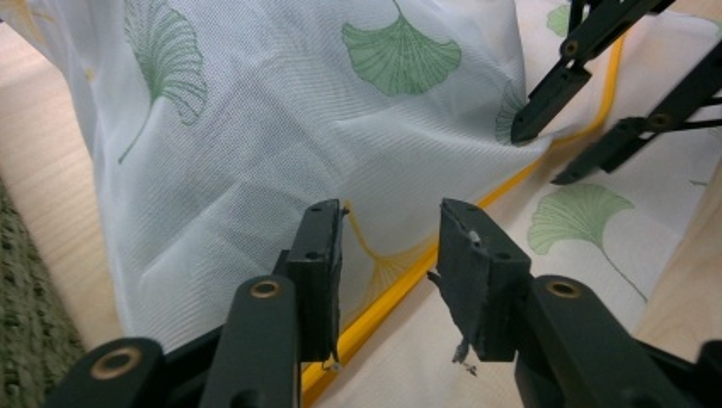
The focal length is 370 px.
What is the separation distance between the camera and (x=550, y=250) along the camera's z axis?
0.562 feet

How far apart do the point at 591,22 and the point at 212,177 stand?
16.4 centimetres

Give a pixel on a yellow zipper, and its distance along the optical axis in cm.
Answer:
(401,284), 15.7 cm

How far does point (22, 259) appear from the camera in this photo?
0.169 metres

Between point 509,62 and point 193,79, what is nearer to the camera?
point 193,79

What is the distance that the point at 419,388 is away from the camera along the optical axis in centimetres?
14.2

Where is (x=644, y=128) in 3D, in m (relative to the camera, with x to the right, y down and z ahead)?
(0.117, -0.032, 0.152)

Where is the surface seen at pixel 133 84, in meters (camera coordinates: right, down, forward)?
(-0.081, -0.043, 0.131)

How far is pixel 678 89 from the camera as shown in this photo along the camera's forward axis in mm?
141

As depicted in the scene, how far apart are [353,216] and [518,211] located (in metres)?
0.096

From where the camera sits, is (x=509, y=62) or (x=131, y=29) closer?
(x=131, y=29)

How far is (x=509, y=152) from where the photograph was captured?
167 mm

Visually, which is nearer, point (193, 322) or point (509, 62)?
point (193, 322)

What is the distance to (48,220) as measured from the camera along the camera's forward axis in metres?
0.203

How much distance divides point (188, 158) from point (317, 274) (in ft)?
0.240

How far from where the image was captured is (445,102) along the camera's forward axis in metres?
0.158

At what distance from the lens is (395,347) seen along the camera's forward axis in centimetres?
15.1
